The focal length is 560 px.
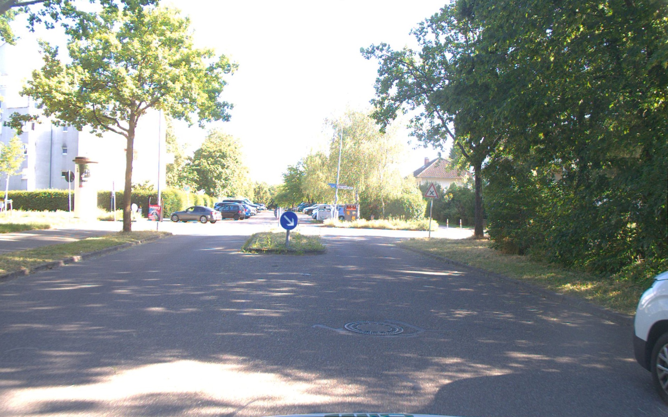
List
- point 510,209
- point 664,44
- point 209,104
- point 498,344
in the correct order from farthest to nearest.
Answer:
point 209,104, point 510,209, point 664,44, point 498,344

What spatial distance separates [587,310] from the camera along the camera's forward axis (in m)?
9.35

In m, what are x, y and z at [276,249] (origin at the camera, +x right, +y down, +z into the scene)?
(-1.99, 1.33, 17.65)

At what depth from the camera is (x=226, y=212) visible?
160ft

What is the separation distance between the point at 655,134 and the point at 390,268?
6689 millimetres

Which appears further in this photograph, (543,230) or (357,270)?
(543,230)

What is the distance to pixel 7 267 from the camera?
12.1m

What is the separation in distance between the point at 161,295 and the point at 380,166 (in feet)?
140

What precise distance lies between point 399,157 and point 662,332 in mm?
48074

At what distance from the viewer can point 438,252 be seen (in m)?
19.5

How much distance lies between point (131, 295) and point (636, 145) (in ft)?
30.0

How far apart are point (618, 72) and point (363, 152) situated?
38596 millimetres

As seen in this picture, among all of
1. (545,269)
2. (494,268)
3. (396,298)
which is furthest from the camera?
(494,268)

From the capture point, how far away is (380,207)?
53.2 meters

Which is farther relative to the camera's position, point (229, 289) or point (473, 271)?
point (473, 271)

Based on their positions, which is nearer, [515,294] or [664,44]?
[664,44]

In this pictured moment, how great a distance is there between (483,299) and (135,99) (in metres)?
19.5

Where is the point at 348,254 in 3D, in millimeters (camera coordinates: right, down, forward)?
(308, 1544, 18299)

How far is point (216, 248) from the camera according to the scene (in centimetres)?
1966

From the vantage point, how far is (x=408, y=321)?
785 cm

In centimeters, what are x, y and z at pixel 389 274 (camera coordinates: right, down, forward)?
(117, 154, 1312)

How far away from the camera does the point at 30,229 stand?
2563 centimetres

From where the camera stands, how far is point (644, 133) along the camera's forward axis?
10.9 metres
